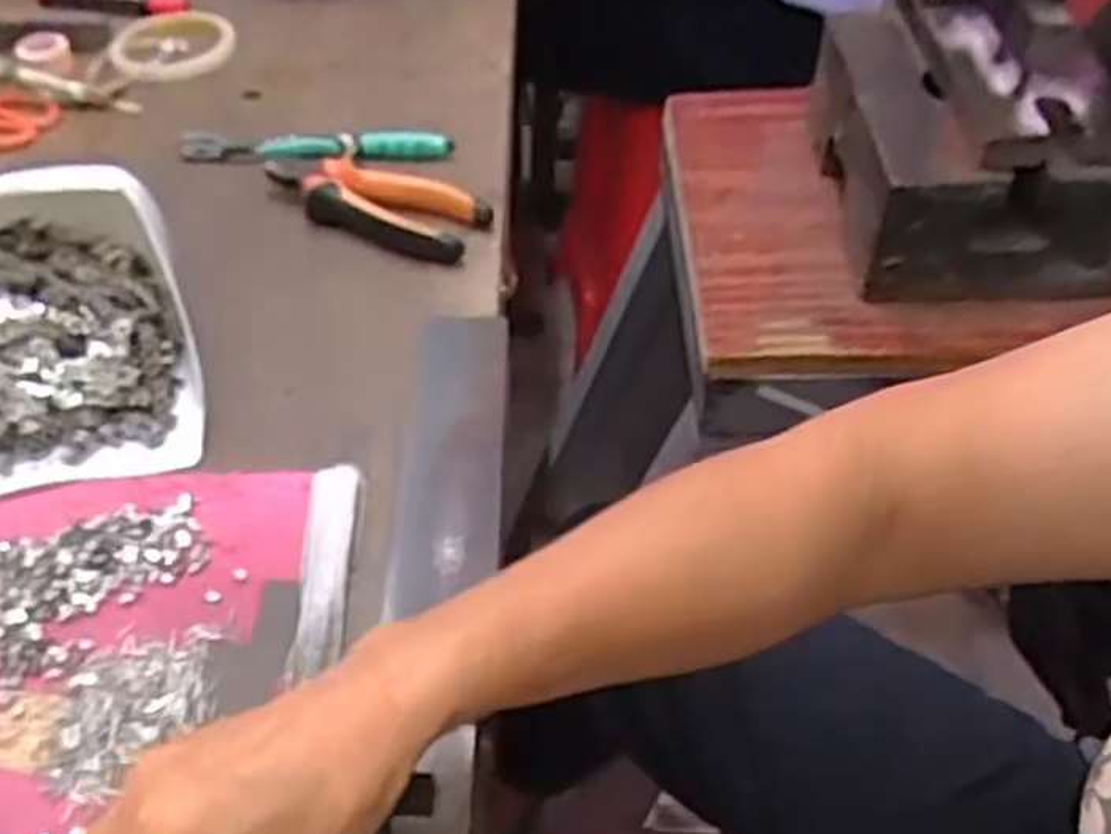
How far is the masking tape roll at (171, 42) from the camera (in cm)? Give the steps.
Edges: (106, 57), (237, 40)
True size across the line of sight ≈ 10.5 cm
Size in the image = √((237 - 106)² + (57 - 40)²) = 132 px
Focal length ≈ 1080 px
Distance from the camera = focal length × true size / size in the image = 1080 × 10.5 / 132 = 85.9 cm
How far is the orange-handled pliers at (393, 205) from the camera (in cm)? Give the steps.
Edges: (271, 164), (471, 231)
True size across the line of sight ≈ 13.2 cm
Size in the image = √((471 - 271)² + (231 - 164)²) = 211 px
Distance from the camera = focal length × true size / size in the image = 1080 × 13.2 / 211 = 67.6 cm
